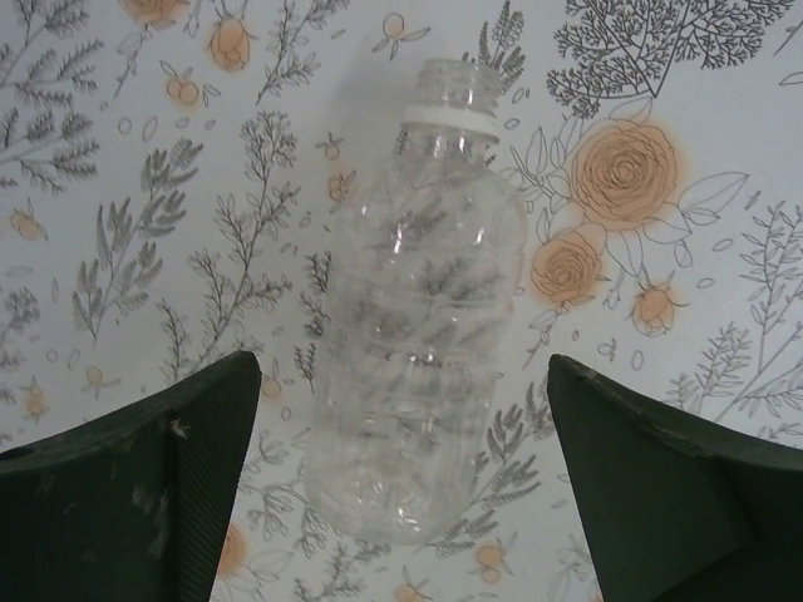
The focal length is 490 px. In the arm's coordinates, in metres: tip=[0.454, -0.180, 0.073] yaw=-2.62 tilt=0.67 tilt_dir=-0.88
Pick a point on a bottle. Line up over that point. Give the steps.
Bottle: at (430, 231)
Spot straight below the gripper: (422, 316)
Error right in the image ≈ 0.003 m
Error up in the image ≈ 0.036 m
Image right, in the arm's axes = (cos(yaw), sin(yaw)) = (cos(-2.62), sin(-2.62)) = (-0.867, -0.498)
Image up, in the arm's axes = (-sin(yaw), cos(yaw)) = (0.498, -0.867)
Move = error right × image right + error up × image up = 0.003 × (-0.867, -0.498) + 0.036 × (0.498, -0.867) = (0.015, -0.033) m
New position = tip + move = (0.454, -0.180) + (0.015, -0.033) = (0.469, -0.213) m
Distance to move = √(0.015² + (-0.033)²) = 0.036 m
Already lined up (within 0.02 m)? 0.036 ≥ 0.02, so no
